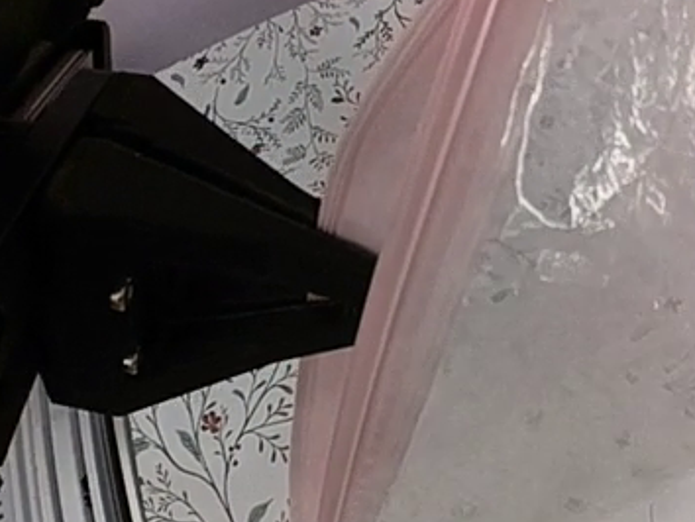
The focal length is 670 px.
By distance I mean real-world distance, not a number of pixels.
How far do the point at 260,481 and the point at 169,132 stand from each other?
0.33 metres

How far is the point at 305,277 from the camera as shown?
0.13 m

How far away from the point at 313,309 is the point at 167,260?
36 millimetres

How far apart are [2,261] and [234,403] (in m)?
0.36

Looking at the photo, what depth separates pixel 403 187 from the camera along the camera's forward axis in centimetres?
12.3

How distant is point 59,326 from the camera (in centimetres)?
12.8

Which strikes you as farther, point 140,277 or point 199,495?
point 199,495

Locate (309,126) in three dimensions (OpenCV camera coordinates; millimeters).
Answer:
(-33, -112, 555)

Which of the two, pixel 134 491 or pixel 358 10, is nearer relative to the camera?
pixel 134 491

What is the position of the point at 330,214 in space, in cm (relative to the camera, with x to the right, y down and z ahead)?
(-0.3, -0.9, 13.5)

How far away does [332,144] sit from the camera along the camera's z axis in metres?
0.54

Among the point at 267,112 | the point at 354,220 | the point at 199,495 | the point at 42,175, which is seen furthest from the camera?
the point at 267,112

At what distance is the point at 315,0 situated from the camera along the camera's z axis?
25.34 inches

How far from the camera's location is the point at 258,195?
133 mm

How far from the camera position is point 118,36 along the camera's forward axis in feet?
2.14

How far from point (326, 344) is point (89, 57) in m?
0.09

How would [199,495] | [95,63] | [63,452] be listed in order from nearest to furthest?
[95,63] → [199,495] → [63,452]

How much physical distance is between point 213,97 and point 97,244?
0.53 metres

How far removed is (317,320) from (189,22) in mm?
609

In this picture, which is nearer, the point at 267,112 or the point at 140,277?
the point at 140,277

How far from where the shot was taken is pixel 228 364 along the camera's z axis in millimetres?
146

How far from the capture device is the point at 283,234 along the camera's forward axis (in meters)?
0.13

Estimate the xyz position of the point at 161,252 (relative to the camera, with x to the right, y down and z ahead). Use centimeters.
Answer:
(-3.4, -0.1, 11.8)
